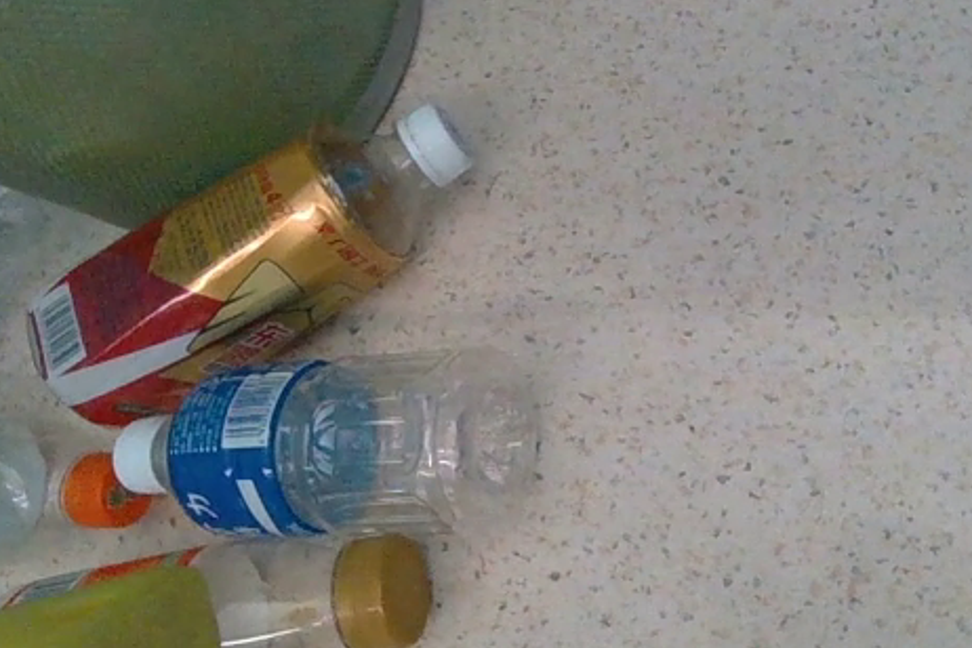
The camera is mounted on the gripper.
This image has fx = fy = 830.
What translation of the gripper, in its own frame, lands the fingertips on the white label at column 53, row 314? 216 mm left, 71 mm down, 212 mm forward
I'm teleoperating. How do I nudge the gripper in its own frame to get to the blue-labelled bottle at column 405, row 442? 65 mm left, 81 mm down, 144 mm forward
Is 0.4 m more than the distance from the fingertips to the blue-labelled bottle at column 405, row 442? yep
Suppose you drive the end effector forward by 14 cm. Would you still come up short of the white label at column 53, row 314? yep
